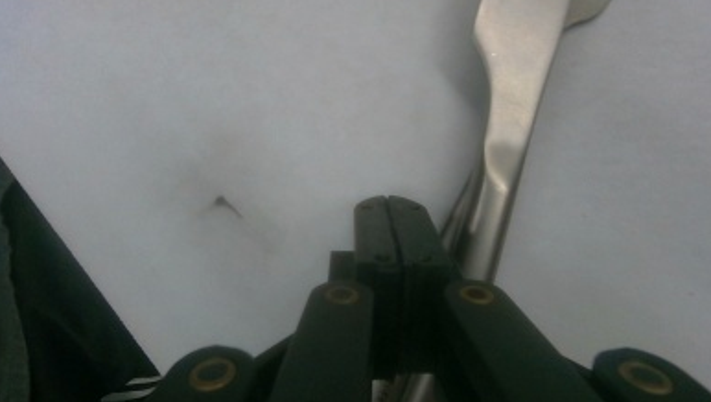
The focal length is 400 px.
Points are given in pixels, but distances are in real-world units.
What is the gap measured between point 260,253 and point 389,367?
0.179 ft

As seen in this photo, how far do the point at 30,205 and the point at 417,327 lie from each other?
0.422 ft

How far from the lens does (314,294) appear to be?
0.07 m

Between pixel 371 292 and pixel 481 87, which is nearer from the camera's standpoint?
pixel 371 292

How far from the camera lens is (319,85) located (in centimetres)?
11.8

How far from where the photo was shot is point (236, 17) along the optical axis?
120 mm

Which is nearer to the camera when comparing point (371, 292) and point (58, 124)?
point (371, 292)

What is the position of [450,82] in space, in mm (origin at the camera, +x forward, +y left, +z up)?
(115, -27, 34)

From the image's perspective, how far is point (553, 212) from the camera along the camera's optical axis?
0.11 metres

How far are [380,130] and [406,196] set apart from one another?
0.02m

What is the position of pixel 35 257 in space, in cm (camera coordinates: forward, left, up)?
(12.8, 10.4, -1.8)

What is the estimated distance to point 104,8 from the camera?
0.406ft

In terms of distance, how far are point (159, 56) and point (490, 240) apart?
0.11m

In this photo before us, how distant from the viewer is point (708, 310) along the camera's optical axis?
0.10 metres

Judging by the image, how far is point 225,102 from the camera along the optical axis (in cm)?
11.9

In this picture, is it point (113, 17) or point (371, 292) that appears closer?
point (371, 292)

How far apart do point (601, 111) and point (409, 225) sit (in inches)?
2.69

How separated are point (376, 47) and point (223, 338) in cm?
9.6

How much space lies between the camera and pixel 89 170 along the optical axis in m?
0.12

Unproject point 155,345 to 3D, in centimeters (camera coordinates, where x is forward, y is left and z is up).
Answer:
(11.8, 5.9, -4.3)

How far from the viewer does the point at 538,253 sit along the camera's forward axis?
0.360ft
